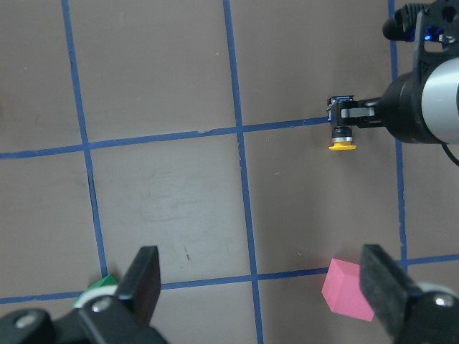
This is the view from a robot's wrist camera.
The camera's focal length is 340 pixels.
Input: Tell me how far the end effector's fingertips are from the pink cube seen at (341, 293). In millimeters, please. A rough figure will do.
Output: Approx. 366 millimeters
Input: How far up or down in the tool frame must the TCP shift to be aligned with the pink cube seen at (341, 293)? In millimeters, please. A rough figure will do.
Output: Down 195 millimeters
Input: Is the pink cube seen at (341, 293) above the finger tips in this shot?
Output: No
